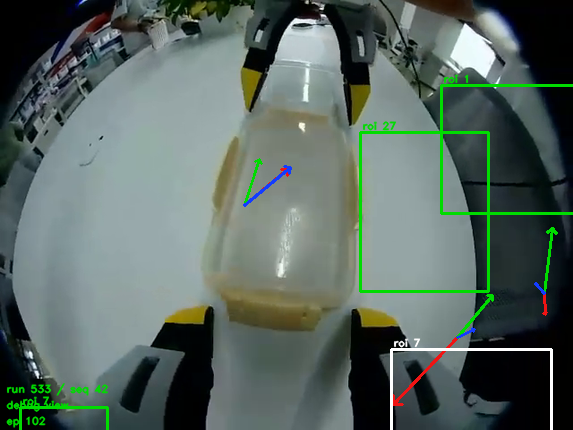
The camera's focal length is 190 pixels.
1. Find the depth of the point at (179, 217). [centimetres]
Along the camera's viewing axis, the point at (179, 217) is 14.5 cm out.
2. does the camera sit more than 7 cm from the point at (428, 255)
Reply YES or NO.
YES
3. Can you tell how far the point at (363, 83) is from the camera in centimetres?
The point at (363, 83) sits 12.8 cm from the camera.
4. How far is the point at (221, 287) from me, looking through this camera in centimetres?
The camera's distance to the point at (221, 287) comes out to 12.6 cm.
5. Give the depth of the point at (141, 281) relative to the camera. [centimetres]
The camera sees the point at (141, 281) at a depth of 12.3 cm.
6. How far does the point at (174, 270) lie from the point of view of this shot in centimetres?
From where the picture was taken, the point at (174, 270) is about 12.9 cm away.
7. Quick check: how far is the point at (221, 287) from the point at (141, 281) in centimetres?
The point at (221, 287) and the point at (141, 281) are 7.8 cm apart.
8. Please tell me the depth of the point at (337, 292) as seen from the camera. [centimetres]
The estimated depth of the point at (337, 292) from the camera is 12.8 cm.
